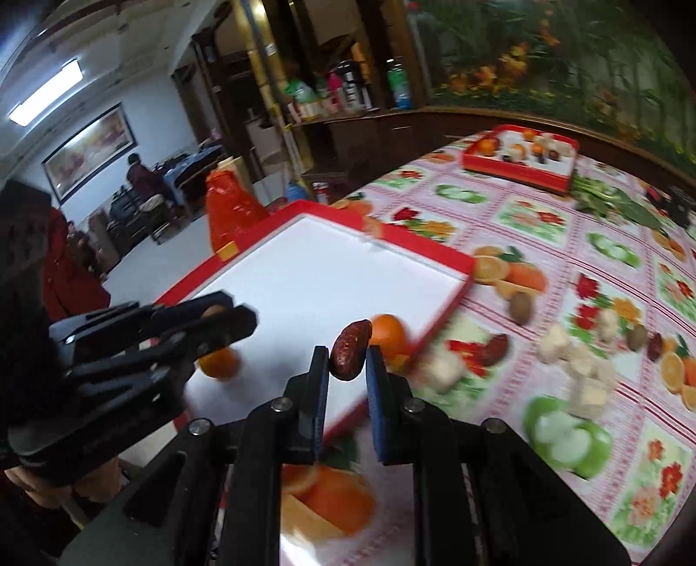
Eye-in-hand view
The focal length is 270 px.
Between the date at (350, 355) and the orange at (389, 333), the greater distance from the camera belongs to the orange.
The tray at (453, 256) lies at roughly 0.2 metres from the camera.
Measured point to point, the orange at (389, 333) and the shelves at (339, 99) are 1.9 metres apart.
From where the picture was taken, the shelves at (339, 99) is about 1.5 metres away.
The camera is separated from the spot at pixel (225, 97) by 2.7 metres.
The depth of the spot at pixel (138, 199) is 2.8 metres.
